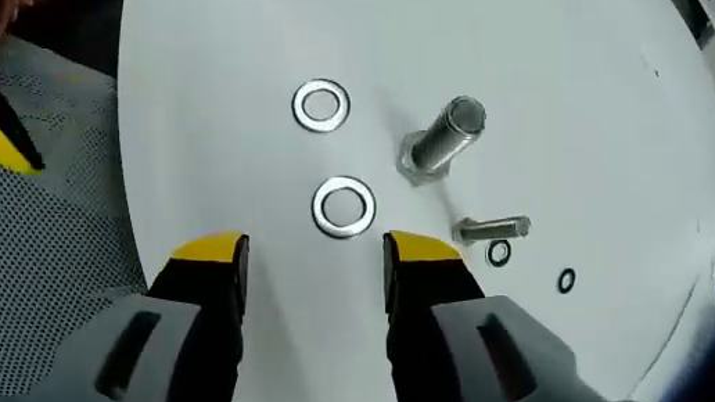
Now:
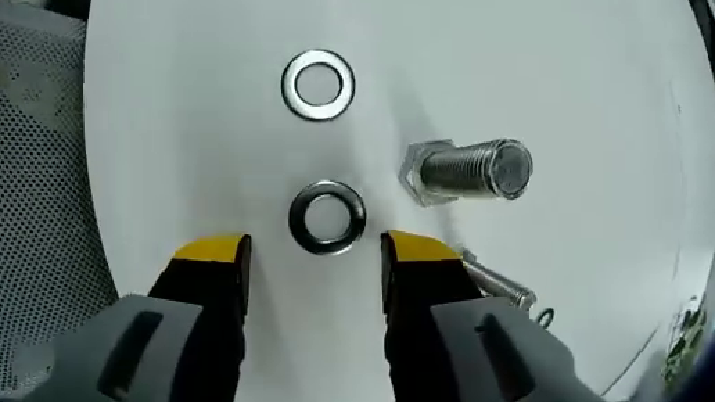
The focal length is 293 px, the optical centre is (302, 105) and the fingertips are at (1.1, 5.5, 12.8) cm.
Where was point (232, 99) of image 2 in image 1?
[253, 124]
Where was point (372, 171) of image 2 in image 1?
[373, 165]
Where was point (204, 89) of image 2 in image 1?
[229, 119]
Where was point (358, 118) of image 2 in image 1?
[356, 126]
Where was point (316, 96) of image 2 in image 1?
[320, 113]
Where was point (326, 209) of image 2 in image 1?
[341, 200]
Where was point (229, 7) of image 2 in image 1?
[241, 55]
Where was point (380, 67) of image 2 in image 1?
[370, 84]
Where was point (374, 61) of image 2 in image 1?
[365, 80]
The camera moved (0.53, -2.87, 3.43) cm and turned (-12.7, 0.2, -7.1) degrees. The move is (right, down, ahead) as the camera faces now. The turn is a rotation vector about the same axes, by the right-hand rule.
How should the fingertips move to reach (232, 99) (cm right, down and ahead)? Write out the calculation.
Same point in image 1: (253, 124)
Lens distortion: small
With the camera's turn undone = (253, 124) rotated by (12.7, -0.2, 7.1) degrees = (253, 52)
Shift in y = 52 − 99 = -47 px
Pixels from centre = 52 − 105 = -53 px
Depth = (focal length × move down − pixels from centre × move ahead) ÷ shift = (293 × (-2.87) − (-53) × 3.43) ÷ (-47) = (-840.91 − (-181.79)) ÷ (-47) = -659.12 ÷ (-47) = 14.0 cm
Right of the camera = (x − centre x) × depth ÷ focal length = (232 − 302) × 14.0 ÷ 293 = -3.3 cm
Down from the camera = (y − centre y) × depth ÷ focal length = (99 − 105) × 14.0 ÷ 293 = -0.3 cm
Offset = (right, down, depth) − fingertips = (-3.3, -0.3, 14.0) − (1.1, 5.5, 12.8) = (-4.4, -5.8, 1.2) cm
Between the fingers? no
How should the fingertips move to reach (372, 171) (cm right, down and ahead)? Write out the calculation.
Same point in image 1: (373, 165)
Lens distortion: small
With the camera's turn undone = (373, 165) rotated by (12.7, -0.2, 7.1) degrees = (366, 107)
Shift in y = 107 − 171 = -64 px
Pixels from centre = 107 − 105 = 2 px
Depth = (focal length × move down − pixels from centre × move ahead) ÷ shift = (293 × (-2.87) − 2 × 3.43) ÷ (-64) = (-840.91 − 6.86) ÷ (-64) = -847.77 ÷ (-64) = 13.2 cm
Right of the camera = (x − centre x) × depth ÷ focal length = (372 − 302) × 13.2 ÷ 293 = 3.2 cm
Down from the camera = (y − centre y) × depth ÷ focal length = (171 − 105) × 13.2 ÷ 293 = 3.0 cm
Offset = (right, down, depth) − fingertips = (3.2, 3.0, 13.2) − (1.1, 5.5, 12.8) = (2.1, -2.5, 0.4) cm
Between the fingers? no
